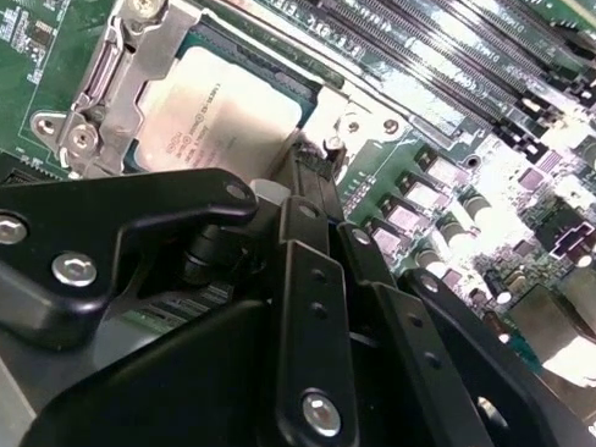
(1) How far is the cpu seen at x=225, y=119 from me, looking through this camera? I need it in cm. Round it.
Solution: 14 centimeters
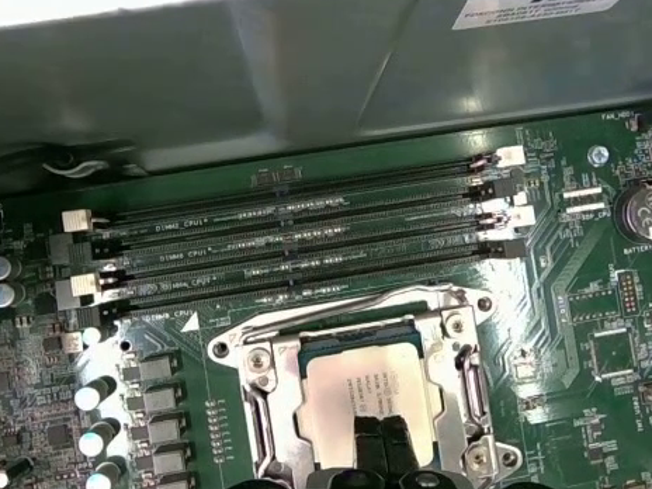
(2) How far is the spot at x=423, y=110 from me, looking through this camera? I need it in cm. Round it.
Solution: 17 centimeters
